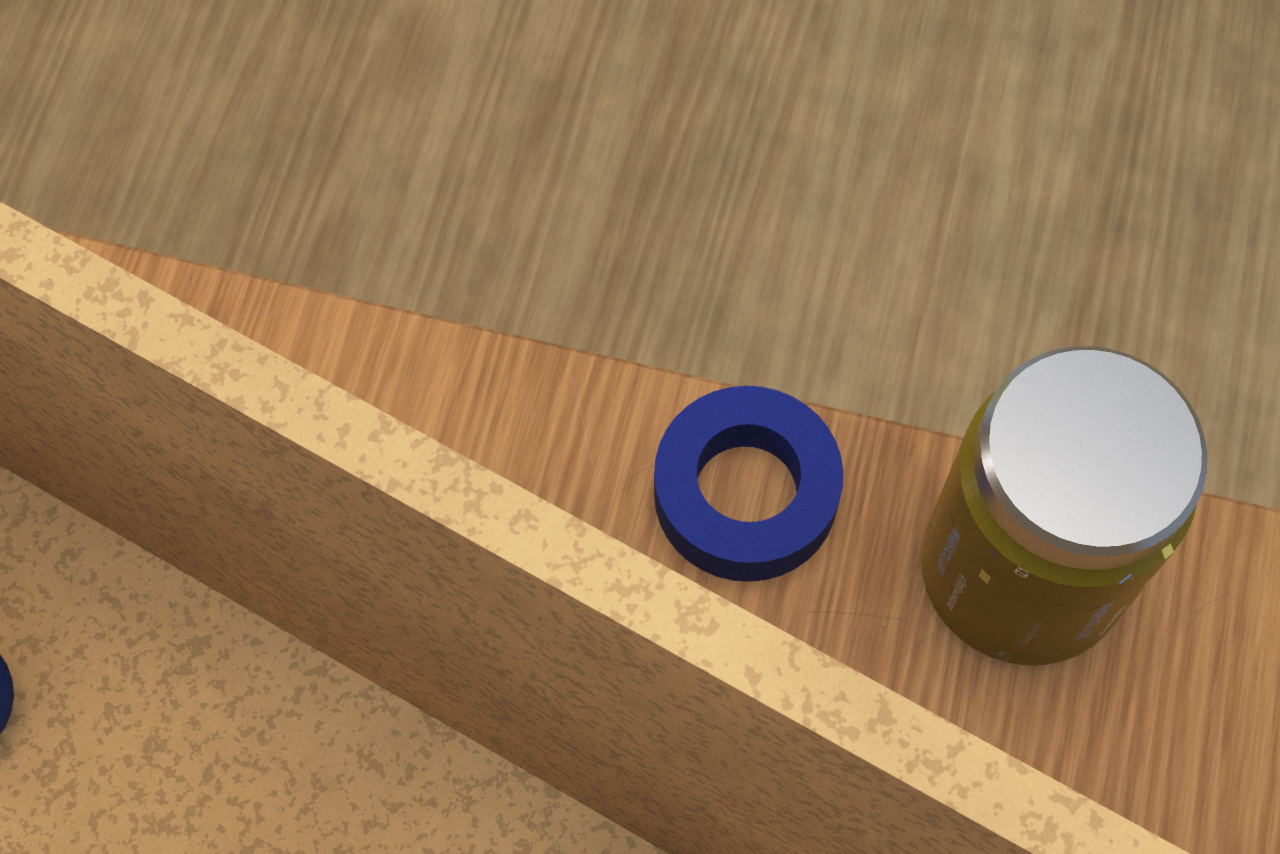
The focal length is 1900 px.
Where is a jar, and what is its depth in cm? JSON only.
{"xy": [1062, 504], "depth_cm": 48.6}
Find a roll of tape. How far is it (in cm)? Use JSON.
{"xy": [767, 432], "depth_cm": 59.0}
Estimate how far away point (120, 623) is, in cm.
58.1
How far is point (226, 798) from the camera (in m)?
0.561
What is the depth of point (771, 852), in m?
0.468
